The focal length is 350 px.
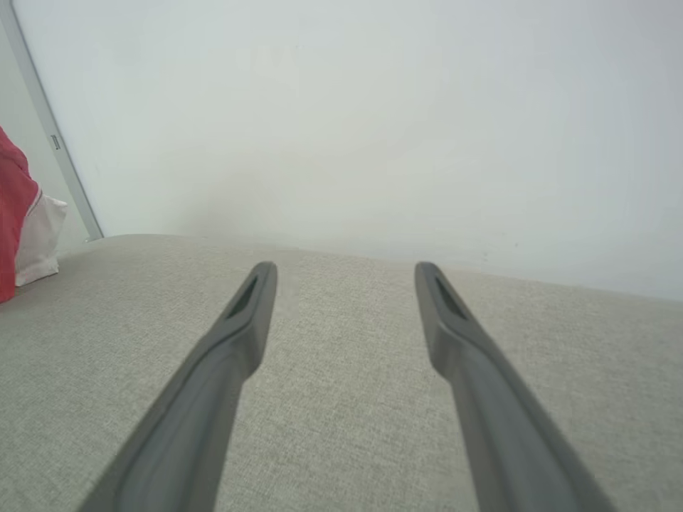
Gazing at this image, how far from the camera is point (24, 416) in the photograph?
235mm

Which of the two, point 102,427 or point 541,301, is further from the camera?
point 541,301

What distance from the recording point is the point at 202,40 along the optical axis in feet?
1.862

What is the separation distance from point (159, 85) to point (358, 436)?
71.1cm

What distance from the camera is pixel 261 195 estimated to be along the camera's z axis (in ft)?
2.139

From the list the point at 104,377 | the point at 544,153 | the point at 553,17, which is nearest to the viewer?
the point at 104,377

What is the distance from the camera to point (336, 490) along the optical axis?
17.5cm

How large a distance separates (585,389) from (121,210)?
0.985 meters

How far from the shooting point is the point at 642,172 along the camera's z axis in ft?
1.304

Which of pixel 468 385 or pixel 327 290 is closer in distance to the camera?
pixel 468 385

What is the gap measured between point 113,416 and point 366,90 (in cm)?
47.3

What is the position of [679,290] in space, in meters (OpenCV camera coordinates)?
(0.438, 0.045, 0.430)

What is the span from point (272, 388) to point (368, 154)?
39.4 centimetres

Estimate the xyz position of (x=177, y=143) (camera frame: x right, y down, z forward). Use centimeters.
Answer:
(-32.8, -22.6, 68.6)

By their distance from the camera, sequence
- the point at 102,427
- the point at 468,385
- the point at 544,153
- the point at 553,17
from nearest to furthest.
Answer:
the point at 468,385
the point at 102,427
the point at 553,17
the point at 544,153

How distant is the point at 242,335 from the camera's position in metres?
0.080

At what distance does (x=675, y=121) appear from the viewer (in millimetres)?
365

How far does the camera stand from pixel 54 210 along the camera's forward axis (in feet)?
1.377

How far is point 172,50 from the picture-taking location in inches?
23.60

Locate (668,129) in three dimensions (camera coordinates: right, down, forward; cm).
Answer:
(36.7, -14.3, 37.0)

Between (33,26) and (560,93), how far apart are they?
3.418 ft

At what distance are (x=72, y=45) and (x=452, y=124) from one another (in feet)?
2.604
